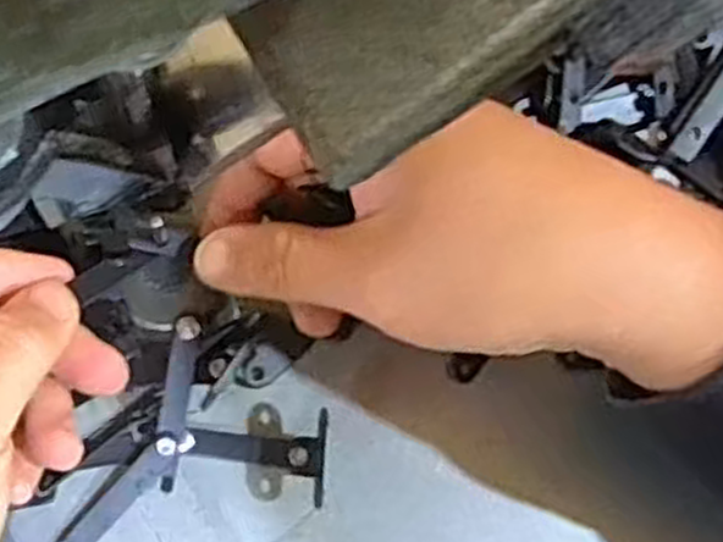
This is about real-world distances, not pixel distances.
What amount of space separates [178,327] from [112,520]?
0.209 feet

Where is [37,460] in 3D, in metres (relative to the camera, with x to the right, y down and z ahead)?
(-0.089, 0.053, 0.255)

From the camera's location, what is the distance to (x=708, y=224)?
25.1 cm

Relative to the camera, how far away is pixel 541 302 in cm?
23.7

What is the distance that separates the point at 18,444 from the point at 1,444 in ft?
0.097

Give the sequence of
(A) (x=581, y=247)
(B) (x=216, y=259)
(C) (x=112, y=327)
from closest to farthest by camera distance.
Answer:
(A) (x=581, y=247) < (B) (x=216, y=259) < (C) (x=112, y=327)

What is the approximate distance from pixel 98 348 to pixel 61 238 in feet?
0.166

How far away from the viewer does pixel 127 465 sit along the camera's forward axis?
0.981 feet

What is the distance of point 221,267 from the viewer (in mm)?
269

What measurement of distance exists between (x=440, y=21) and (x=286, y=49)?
0.102 ft

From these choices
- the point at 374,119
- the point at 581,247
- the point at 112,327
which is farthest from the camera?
the point at 112,327

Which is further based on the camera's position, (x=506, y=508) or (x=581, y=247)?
(x=506, y=508)

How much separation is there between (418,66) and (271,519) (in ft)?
0.616

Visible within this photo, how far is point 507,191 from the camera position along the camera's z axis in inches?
9.34

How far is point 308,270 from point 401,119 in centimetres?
10.1

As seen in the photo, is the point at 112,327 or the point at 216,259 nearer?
the point at 216,259

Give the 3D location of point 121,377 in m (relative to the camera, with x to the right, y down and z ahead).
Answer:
(-0.068, 0.030, 0.266)

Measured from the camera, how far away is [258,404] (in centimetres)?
31.2

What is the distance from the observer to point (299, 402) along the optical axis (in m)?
0.313

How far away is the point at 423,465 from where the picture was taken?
0.316 meters

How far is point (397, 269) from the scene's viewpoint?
24.2 cm

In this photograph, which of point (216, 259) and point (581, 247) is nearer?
point (581, 247)

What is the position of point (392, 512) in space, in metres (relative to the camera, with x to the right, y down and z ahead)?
(0.008, 0.075, 0.311)
